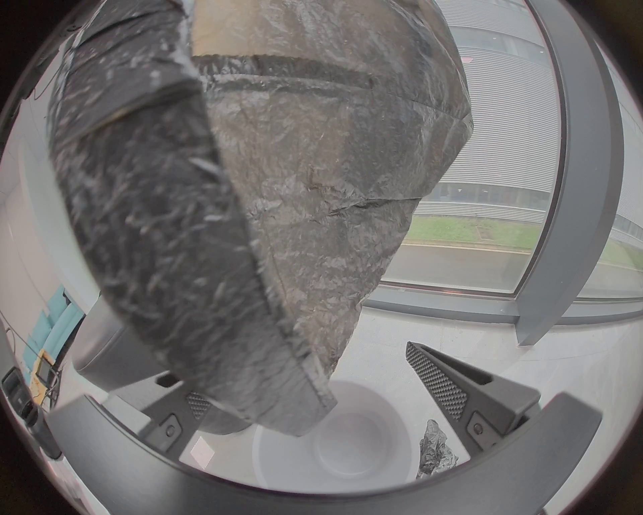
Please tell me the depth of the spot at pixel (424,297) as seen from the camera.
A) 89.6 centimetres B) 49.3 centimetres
B)

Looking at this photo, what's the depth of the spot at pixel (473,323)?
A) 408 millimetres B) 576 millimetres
A)

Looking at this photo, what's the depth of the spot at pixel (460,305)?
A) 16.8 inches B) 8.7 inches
A)

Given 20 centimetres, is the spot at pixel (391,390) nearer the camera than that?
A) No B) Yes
A)

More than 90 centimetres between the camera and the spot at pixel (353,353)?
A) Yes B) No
B)

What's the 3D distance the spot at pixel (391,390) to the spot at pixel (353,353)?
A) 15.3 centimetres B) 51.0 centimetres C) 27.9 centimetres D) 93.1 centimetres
A)

